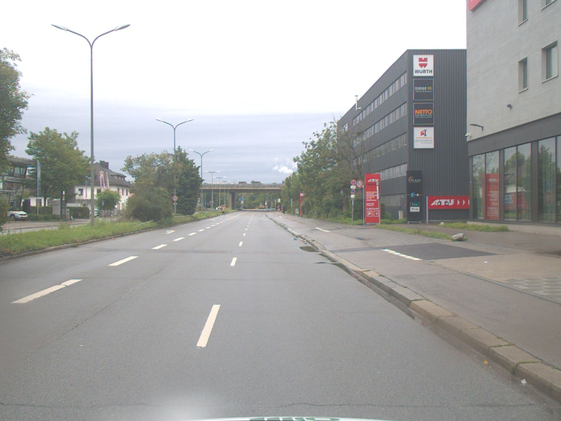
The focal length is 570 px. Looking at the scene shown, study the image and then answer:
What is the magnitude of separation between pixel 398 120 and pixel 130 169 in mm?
22448

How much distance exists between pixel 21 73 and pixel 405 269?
33.4ft

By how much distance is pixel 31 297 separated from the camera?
372 inches

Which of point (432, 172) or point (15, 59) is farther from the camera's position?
point (432, 172)

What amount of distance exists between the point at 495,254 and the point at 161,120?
49.6 meters

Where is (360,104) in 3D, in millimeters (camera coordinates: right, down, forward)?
(8620, -10807, 60868)

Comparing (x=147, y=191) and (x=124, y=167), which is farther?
(x=124, y=167)

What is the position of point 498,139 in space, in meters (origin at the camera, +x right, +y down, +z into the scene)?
(11.58, -3.60, 30.35)

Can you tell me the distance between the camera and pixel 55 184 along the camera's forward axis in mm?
70607

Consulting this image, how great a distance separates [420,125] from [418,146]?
1528 millimetres

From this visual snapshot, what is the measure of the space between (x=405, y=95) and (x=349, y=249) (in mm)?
25248

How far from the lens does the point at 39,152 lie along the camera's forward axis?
229 ft

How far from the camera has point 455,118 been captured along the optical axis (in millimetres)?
42380

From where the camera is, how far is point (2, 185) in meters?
15.4

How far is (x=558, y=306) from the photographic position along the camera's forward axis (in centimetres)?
813

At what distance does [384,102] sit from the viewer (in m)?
50.0

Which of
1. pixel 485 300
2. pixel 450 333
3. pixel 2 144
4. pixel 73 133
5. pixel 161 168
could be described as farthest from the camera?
pixel 73 133

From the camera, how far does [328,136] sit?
181ft

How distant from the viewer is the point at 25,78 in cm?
1402

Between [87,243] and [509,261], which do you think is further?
[87,243]

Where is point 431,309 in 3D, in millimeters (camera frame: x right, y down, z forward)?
(2183, 1369, 8289)

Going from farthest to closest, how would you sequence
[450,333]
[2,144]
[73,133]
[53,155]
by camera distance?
1. [73,133]
2. [53,155]
3. [2,144]
4. [450,333]

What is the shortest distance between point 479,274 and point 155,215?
33.0 metres
